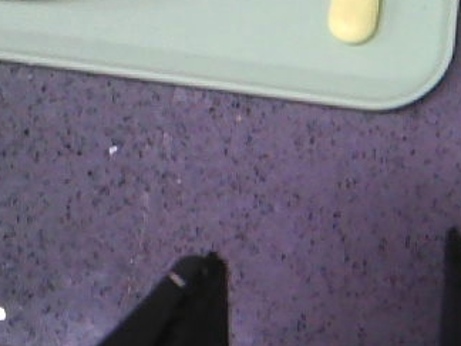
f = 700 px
how far left right up down to get on the light-green tray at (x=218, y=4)
A) right 5 cm, then up 0 cm
B) left 5 cm, then up 0 cm

B

Tell me how much farther the gripper must advance to line up with the light-green tray.
A) 22 cm
B) 33 cm
C) 15 cm
D) 11 cm

A

